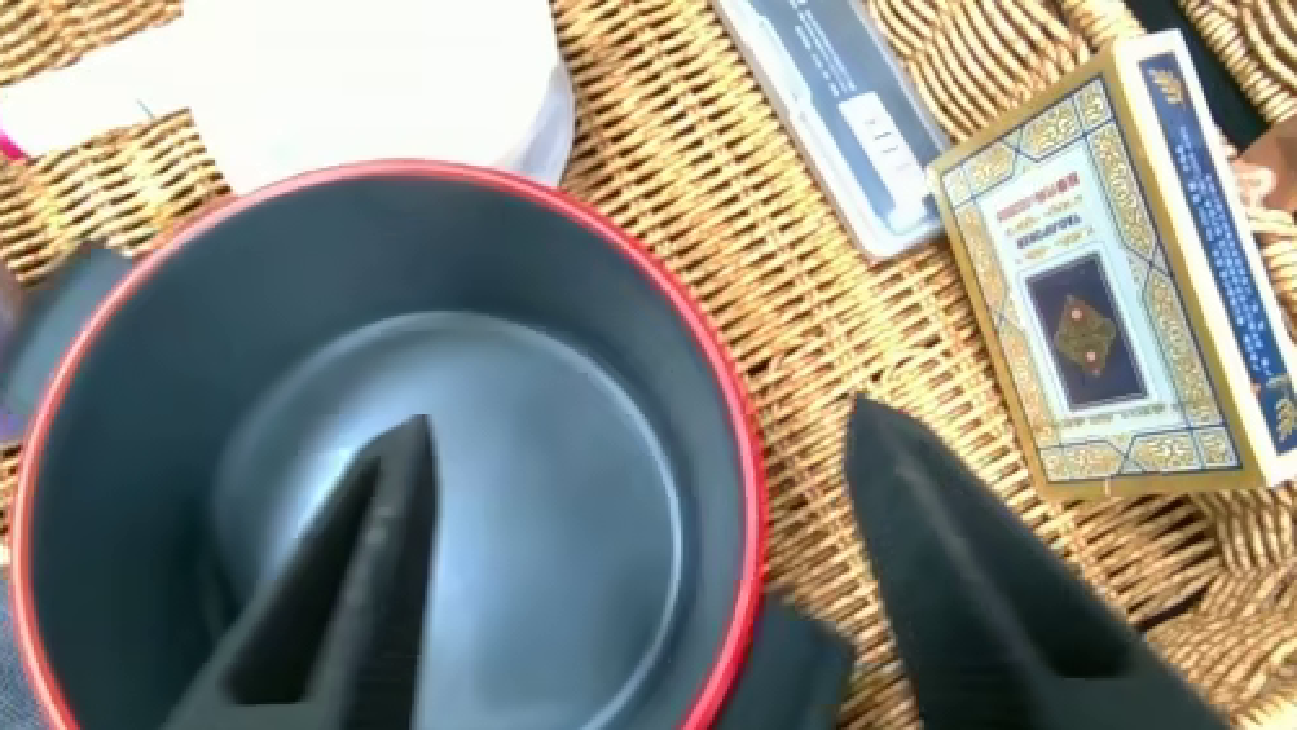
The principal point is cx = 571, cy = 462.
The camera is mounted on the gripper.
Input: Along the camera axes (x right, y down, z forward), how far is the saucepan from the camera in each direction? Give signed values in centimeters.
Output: (-4.4, -4.2, 21.0)
